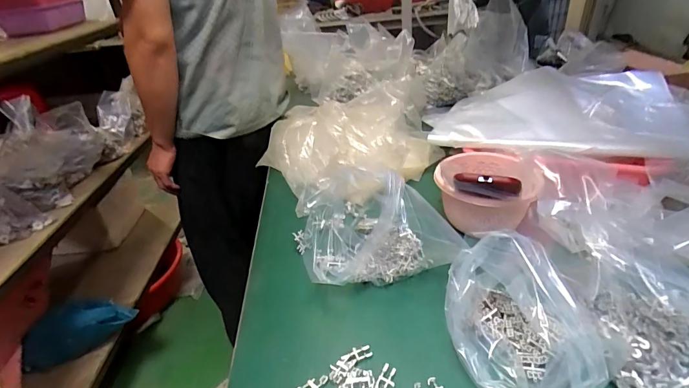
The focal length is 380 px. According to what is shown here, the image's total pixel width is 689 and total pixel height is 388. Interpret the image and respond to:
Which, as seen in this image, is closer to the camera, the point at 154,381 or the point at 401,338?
the point at 401,338

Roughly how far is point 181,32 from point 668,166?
842 millimetres

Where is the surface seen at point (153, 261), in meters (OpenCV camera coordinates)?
(-0.725, 0.256, 1.435)

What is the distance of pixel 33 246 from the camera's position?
88.9cm

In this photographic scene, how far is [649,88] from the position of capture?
672 millimetres

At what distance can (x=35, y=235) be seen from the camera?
0.895 metres

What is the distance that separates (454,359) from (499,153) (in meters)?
0.347

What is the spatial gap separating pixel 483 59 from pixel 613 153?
17.22 inches

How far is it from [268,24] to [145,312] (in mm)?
1112

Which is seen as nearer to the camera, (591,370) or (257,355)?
(591,370)

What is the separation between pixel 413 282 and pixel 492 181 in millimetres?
164

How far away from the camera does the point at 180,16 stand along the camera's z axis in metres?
0.716

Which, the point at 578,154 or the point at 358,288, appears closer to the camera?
the point at 358,288

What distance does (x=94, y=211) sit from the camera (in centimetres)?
137.3

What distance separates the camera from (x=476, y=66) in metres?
0.925

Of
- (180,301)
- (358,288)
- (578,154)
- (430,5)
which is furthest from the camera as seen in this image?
(430,5)

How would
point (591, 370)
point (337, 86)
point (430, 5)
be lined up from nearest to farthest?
point (591, 370)
point (337, 86)
point (430, 5)

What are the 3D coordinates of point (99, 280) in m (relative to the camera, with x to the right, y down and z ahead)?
(-0.857, 0.301, 1.321)

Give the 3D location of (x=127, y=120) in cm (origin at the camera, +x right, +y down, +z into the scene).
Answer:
(-78.5, -26.5, 136.5)

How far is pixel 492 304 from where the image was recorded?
43.9cm

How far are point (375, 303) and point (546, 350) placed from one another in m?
0.190

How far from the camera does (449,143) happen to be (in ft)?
2.150

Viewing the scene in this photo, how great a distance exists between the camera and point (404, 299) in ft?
1.562
